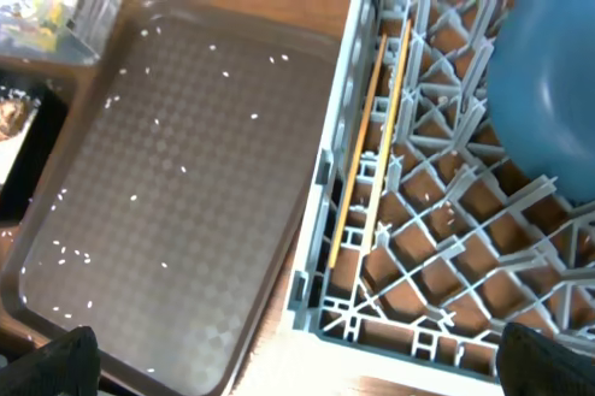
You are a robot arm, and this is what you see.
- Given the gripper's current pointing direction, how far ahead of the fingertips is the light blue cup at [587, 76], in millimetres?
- The forward distance from the fingertips along the approach axis to the light blue cup at [587, 76] is 208 millimetres.
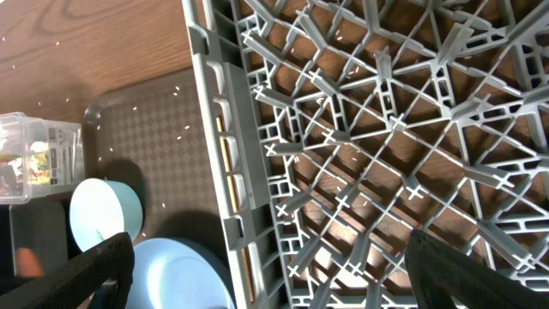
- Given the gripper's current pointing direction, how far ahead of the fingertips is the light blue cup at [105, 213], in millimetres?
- The forward distance from the fingertips along the approach axis to the light blue cup at [105, 213] is 290 millimetres.
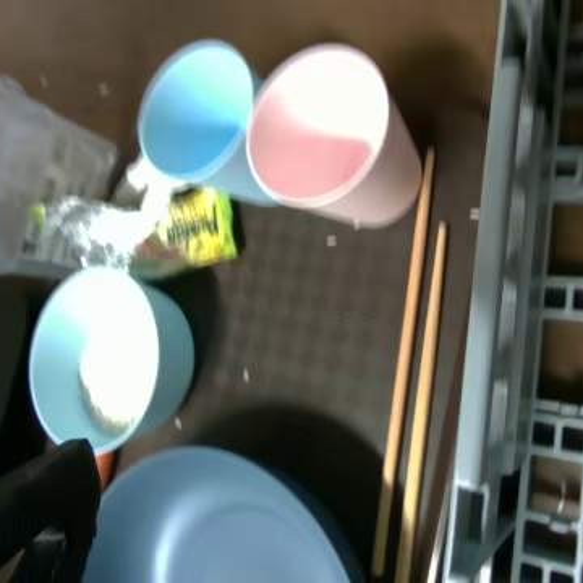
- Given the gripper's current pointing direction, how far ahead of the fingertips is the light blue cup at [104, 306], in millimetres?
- The forward distance from the fingertips along the approach axis to the light blue cup at [104, 306] is 252 millimetres.
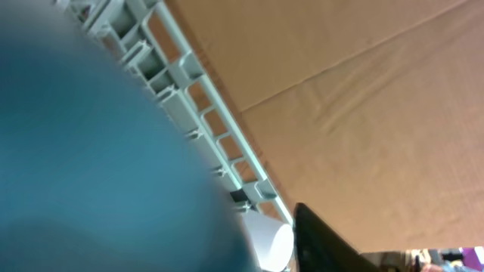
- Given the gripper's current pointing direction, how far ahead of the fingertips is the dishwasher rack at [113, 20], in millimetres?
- The forward distance from the fingertips along the approach axis to the dishwasher rack at [113, 20] is 251 millimetres.
